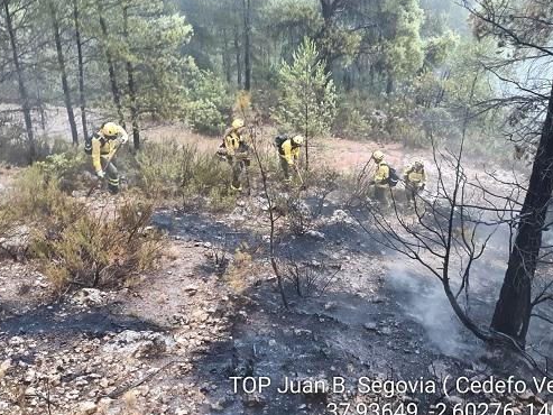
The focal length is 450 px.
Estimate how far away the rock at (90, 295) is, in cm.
550.0
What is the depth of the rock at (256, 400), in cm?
420.7
